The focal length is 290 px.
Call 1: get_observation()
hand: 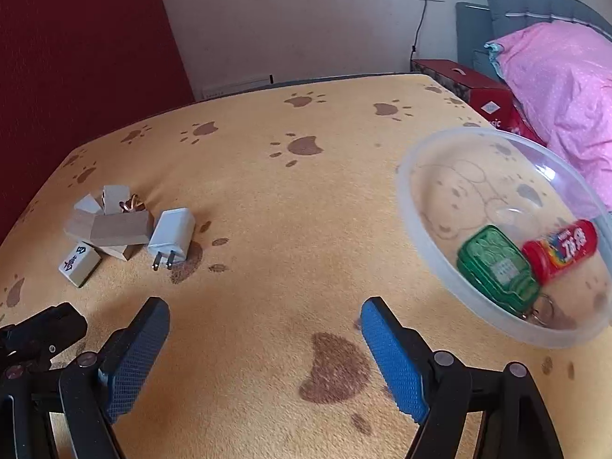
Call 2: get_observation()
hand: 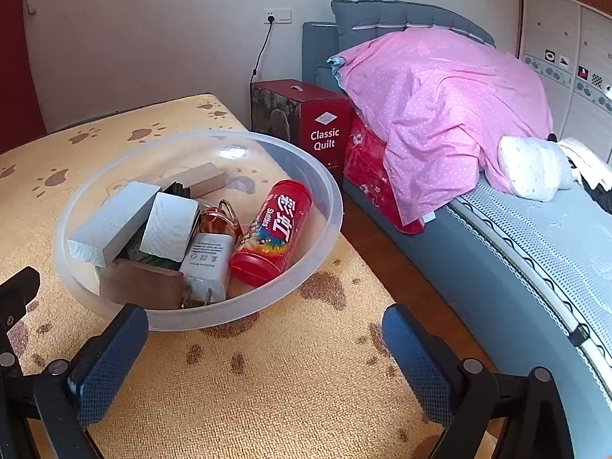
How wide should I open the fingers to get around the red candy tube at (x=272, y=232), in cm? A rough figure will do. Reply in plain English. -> Around 3 centimetres, I'd say.
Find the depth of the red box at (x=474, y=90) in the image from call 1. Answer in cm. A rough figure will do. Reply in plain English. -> 82 centimetres from the camera.
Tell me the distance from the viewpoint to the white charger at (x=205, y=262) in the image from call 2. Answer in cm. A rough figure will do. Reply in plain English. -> Estimated at 17 centimetres.
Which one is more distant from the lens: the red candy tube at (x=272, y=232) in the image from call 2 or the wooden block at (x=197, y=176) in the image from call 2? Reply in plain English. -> My answer is the wooden block.
